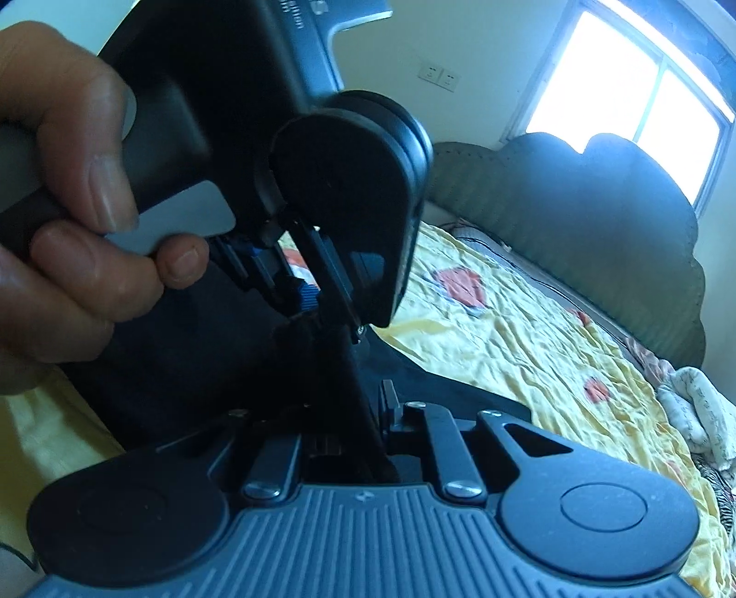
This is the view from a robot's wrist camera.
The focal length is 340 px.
Q1. From the camera, how far is point (376,440)?
A1. approximately 88 mm

Q2. How much distance separates the camera from point (445,28)?
A2. approximately 1171 mm

Q3. what's the real distance point (550,289) to point (445,152)
A3. approximately 727 mm

Q4. Figure out whether point (514,279) or point (550,289) is nearer the camera.
A4. point (514,279)

Q5. Along the viewing direction, how far away is point (301,376)?
A5. approximately 90 mm

Q6. Of point (416,324) and point (445,152), which lies nearer to the camera?
A6. point (416,324)

